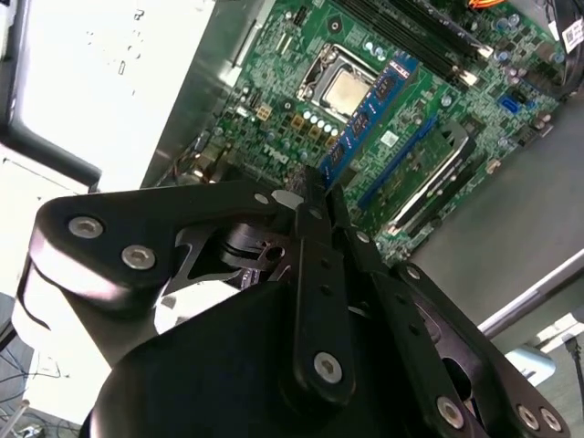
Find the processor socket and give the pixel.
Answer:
[345, 86]

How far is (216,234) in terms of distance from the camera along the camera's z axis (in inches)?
4.33

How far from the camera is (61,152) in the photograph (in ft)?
0.685

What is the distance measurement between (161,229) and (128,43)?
0.443 ft

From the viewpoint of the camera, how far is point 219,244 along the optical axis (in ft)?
0.366

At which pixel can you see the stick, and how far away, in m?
(366, 114), 0.146 m

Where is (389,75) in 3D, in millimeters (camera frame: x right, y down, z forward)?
(38, -54, 138)

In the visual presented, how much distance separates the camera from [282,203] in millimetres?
129

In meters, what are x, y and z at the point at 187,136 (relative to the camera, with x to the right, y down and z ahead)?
(-0.082, -0.063, 0.287)

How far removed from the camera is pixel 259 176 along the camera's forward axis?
364 mm

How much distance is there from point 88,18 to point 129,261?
156mm

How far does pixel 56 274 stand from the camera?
0.230 feet

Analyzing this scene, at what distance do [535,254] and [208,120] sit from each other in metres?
0.286

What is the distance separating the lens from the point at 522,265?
24.2cm

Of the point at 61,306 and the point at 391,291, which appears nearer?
the point at 61,306

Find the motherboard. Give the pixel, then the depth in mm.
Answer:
(301, 110), 326 mm

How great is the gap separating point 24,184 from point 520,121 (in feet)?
1.231

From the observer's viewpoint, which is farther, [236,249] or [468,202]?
[468,202]

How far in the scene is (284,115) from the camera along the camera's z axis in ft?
1.082

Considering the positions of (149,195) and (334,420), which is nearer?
(334,420)
